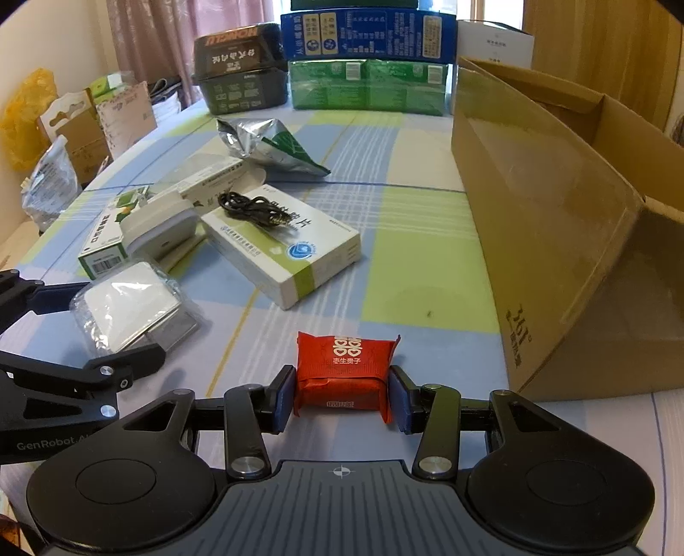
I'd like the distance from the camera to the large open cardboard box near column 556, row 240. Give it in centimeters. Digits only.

11.5

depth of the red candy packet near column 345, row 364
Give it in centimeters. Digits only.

13.4

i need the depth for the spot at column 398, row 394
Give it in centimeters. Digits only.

11.0

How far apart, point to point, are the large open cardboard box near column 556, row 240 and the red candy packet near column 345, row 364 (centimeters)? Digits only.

10.8

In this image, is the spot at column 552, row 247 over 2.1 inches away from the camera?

Yes.

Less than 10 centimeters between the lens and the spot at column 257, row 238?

No.

